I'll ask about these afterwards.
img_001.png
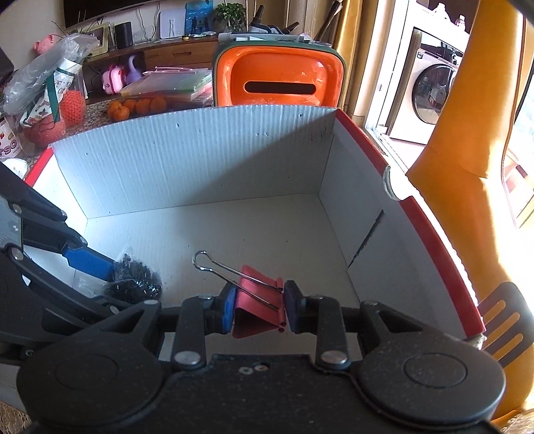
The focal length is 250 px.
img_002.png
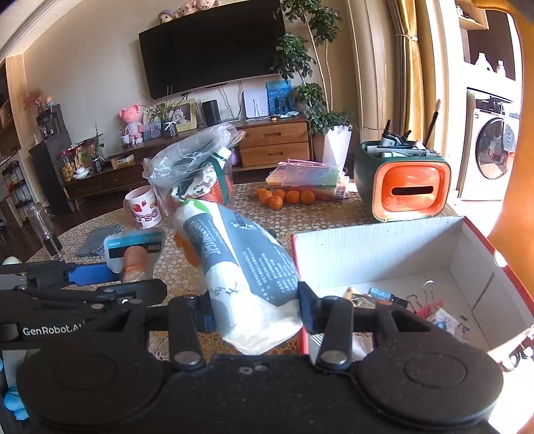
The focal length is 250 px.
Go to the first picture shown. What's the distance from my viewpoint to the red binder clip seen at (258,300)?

Roughly 13.2 centimeters from the viewpoint.

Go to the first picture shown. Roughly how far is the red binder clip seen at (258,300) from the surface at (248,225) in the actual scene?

Somewhere around 12.1 centimeters.

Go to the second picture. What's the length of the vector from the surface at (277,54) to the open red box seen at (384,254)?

Just about 166.8 centimeters.

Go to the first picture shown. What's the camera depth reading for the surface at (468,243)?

Approximately 34.5 centimeters.

